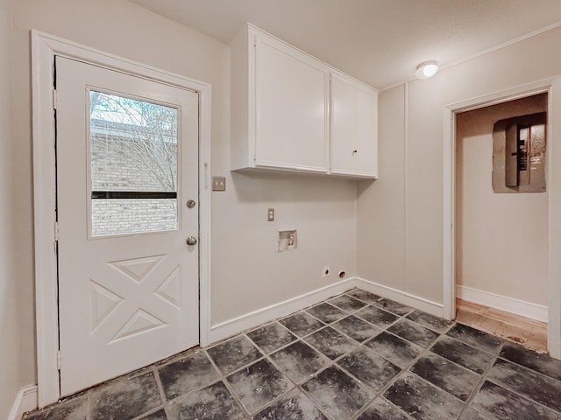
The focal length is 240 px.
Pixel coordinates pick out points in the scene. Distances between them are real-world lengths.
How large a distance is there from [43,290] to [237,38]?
214 centimetres

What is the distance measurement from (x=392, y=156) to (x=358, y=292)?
1700mm

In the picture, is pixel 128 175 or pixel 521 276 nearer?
pixel 128 175

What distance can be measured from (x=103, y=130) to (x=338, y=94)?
2027mm

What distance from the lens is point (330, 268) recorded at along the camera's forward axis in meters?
2.92

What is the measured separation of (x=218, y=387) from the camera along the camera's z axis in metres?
1.53

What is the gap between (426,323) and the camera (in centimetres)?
231

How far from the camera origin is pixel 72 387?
147cm

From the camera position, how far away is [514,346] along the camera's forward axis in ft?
6.38

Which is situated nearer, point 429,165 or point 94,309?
point 94,309

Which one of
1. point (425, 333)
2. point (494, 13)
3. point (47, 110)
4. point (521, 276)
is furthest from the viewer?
point (521, 276)

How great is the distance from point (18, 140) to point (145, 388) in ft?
5.28

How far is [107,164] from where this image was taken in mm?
1550

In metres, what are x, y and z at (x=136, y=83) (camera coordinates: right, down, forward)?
(-0.97, -0.85, 1.63)

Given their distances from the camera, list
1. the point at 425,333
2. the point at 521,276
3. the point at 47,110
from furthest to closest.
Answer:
the point at 521,276 > the point at 425,333 > the point at 47,110

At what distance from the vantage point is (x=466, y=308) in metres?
2.69

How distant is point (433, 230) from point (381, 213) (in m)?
0.58

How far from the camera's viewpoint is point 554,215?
1.81m

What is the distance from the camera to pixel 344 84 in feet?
8.14

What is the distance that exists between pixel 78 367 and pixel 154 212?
3.41 ft

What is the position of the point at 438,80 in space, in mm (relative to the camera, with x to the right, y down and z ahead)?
(1554, -1270, 2398)

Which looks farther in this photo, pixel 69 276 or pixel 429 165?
pixel 429 165

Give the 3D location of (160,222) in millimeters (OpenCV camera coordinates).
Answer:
(-863, 92, 1762)
